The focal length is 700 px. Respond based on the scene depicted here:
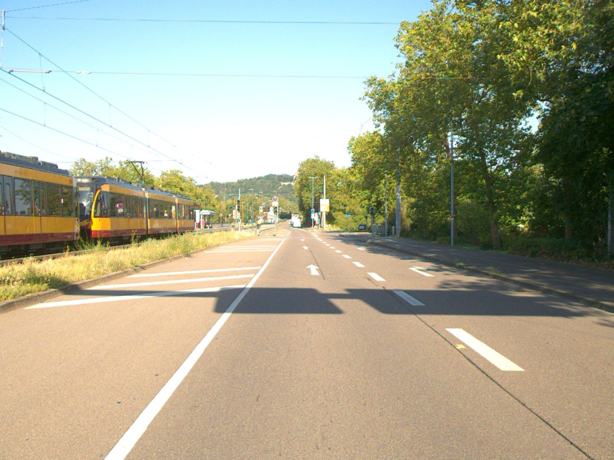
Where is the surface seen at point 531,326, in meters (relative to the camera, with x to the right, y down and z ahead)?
(3.46, 1.42, 10.71)

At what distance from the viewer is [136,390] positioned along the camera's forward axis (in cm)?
629

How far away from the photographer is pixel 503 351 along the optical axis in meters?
8.46

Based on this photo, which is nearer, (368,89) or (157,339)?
(157,339)

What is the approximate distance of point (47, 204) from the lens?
98.4 feet

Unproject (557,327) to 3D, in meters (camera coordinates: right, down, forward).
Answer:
(3.84, 1.42, 10.65)

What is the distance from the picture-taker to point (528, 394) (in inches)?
249

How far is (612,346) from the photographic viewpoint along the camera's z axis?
905 centimetres

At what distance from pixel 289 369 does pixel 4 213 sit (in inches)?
834

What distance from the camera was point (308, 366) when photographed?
7.41m

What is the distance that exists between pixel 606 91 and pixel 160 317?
1190 centimetres

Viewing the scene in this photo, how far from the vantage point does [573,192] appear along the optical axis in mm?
24532

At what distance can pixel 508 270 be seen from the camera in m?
21.9

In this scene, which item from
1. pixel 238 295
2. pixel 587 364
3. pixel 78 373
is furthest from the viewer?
pixel 238 295

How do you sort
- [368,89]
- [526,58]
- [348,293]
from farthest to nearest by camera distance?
[368,89], [526,58], [348,293]

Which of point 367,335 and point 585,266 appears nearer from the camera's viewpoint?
point 367,335

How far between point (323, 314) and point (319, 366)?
14.4 feet

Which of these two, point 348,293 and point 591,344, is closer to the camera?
point 591,344

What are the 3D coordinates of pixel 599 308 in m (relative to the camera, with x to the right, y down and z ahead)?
(5.67, 1.44, 13.43)

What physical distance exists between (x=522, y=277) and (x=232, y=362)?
44.5 ft

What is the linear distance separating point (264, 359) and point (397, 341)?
212 centimetres

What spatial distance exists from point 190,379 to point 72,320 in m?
4.29

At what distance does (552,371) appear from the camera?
7363 mm
